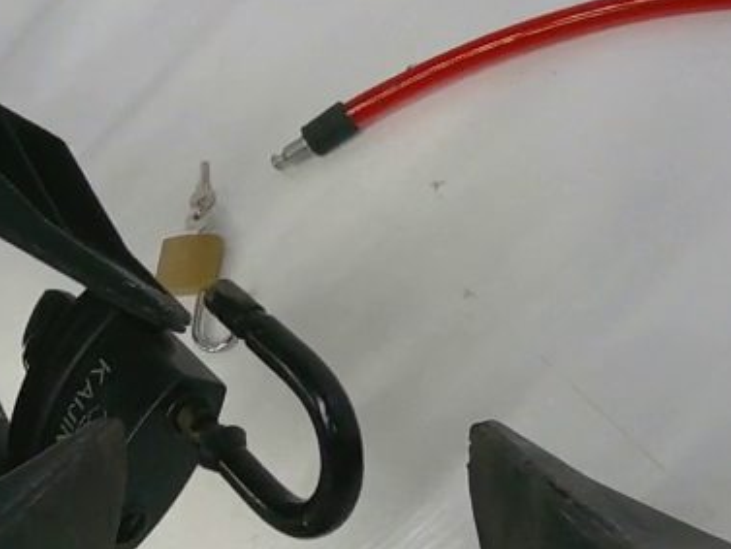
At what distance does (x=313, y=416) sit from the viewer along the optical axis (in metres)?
0.139

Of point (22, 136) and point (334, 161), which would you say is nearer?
point (22, 136)

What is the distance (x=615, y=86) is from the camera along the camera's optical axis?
357 millimetres

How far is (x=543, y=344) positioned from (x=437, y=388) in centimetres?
4.8

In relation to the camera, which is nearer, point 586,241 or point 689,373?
point 689,373

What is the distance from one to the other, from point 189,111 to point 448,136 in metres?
0.178

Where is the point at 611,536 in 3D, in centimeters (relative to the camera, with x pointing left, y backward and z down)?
(-2.8, -8.8, 3.0)

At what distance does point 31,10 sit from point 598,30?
1.501 ft

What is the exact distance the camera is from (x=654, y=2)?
1.177ft

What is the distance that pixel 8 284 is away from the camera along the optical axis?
482 mm

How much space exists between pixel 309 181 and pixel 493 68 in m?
0.107

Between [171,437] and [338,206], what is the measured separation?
0.233 m

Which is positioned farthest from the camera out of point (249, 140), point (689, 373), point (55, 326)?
point (249, 140)

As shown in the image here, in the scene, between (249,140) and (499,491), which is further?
(249,140)

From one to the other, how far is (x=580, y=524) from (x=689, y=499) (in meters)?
0.206

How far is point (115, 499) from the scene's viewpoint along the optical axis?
5.29 inches

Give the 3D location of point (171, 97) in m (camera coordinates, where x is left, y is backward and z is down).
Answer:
(0.124, -0.487, -0.112)

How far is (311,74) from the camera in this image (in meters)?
0.442

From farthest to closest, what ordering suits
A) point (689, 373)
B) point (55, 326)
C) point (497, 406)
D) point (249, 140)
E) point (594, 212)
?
point (249, 140)
point (594, 212)
point (497, 406)
point (689, 373)
point (55, 326)

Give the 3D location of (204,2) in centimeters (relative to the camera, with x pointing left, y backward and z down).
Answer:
(10.8, -51.4, -18.0)

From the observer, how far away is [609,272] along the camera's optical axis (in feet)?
1.050

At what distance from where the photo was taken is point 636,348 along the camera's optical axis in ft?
0.992

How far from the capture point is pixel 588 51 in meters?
0.371
